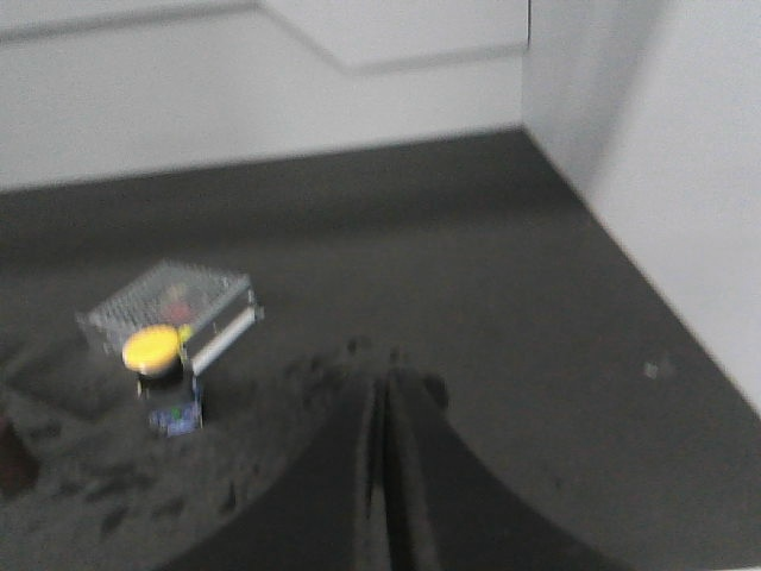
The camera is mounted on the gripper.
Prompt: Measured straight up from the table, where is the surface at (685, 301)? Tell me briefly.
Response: It's 1.6 cm up.

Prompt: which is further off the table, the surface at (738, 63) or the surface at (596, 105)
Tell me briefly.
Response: The surface at (738, 63) is higher.

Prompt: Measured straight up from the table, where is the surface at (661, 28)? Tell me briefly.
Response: Its height is 20.9 cm.

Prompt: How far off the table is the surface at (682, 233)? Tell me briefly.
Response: It's 6.8 cm up.

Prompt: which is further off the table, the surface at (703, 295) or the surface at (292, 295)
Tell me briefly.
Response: It's the surface at (703, 295).

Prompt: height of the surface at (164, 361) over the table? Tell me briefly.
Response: Its height is 6.7 cm.

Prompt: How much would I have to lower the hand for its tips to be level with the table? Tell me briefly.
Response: The drop is 22.9 cm.

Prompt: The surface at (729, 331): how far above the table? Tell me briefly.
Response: It's 3.1 cm up.

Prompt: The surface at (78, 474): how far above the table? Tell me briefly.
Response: Its height is 0.0 cm.

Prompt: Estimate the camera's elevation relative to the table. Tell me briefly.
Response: The camera is at 31.7 cm.

